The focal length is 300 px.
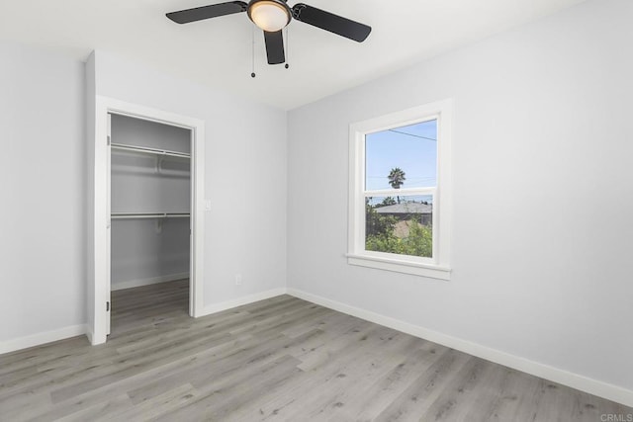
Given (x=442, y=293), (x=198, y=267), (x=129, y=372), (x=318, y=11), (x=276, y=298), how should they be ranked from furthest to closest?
1. (x=276, y=298)
2. (x=198, y=267)
3. (x=442, y=293)
4. (x=129, y=372)
5. (x=318, y=11)

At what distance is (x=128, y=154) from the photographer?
13.9 feet

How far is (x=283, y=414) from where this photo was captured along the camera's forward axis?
5.67 feet

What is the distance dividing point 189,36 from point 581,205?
306cm

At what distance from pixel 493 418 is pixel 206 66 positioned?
11.4ft

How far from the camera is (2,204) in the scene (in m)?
2.41

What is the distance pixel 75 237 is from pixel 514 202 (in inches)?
147

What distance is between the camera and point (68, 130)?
8.86 ft

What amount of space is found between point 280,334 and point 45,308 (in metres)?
2.04

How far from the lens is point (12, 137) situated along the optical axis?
2.44 meters

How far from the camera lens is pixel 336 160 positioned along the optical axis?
3.49 meters

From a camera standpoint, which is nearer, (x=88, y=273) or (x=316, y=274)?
(x=88, y=273)

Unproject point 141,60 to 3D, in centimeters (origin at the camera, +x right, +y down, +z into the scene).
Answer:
(-160, -138, 275)

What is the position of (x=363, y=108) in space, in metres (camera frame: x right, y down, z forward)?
(0.50, -1.10, 3.21)

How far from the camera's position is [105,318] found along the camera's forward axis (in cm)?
261

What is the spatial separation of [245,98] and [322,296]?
2.59 meters

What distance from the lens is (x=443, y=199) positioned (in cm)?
259

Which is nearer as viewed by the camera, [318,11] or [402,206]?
[318,11]

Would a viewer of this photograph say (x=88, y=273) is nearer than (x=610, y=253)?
No

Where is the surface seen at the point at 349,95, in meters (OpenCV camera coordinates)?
(0.37, -1.29, 3.35)

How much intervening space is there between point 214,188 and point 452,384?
2.85 metres

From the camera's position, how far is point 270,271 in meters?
3.96

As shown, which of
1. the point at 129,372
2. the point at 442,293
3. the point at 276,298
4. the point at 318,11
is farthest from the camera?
the point at 276,298
